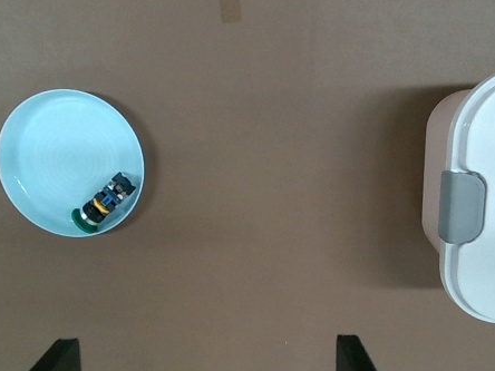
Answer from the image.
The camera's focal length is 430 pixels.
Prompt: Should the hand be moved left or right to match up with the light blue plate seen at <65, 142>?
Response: Left

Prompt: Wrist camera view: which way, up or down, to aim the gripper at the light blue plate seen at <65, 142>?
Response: Up

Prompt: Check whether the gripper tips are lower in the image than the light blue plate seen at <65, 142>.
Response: Yes

